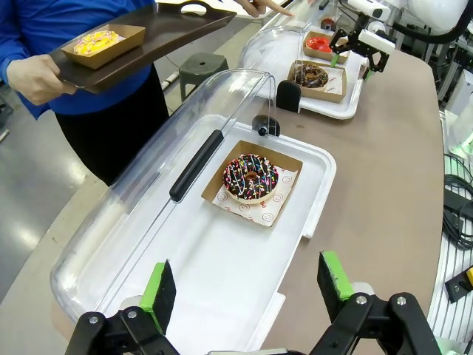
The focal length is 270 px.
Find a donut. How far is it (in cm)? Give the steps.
Position in the image: (250, 177)
Endpoints: (232, 160), (269, 197)
Span in pixels = √((269 - 232)² + (197 - 160)²) = 52 px
Actual span ≈ 9.2 cm
Depth = focal length · actual span / span in pixels = 270 · 9.2 / 52 = 47.8 cm
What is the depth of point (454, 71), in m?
1.49
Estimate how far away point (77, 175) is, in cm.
167.1
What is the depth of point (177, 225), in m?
0.45
